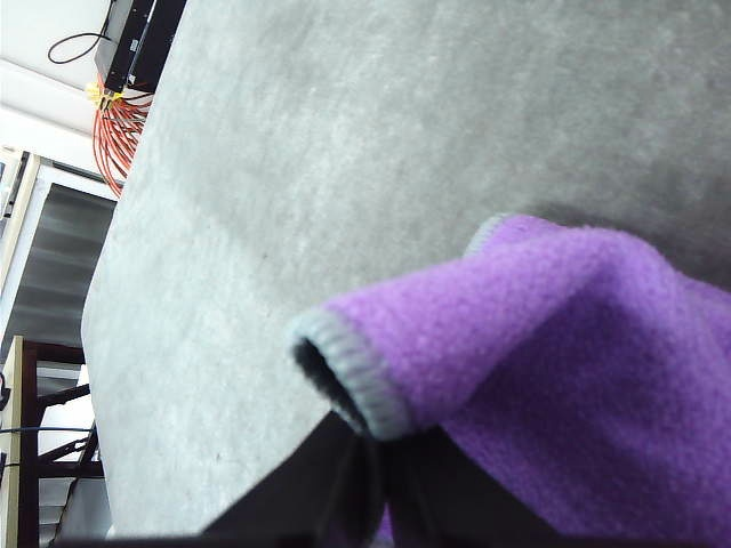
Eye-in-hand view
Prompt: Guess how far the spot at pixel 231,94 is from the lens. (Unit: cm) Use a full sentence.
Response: The depth of the spot at pixel 231,94 is 42.3 centimeters.

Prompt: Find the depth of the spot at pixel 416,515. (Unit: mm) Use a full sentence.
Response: The camera sees the spot at pixel 416,515 at a depth of 77 millimeters.

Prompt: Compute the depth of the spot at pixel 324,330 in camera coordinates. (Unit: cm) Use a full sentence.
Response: The camera is separated from the spot at pixel 324,330 by 8.5 centimeters.

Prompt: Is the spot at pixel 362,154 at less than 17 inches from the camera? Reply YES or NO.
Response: YES.

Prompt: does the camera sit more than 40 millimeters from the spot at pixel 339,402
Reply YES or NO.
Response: YES.

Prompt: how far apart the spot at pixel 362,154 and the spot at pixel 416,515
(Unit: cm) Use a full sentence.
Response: As the crow flies, the spot at pixel 362,154 to the spot at pixel 416,515 is 20.3 centimeters.

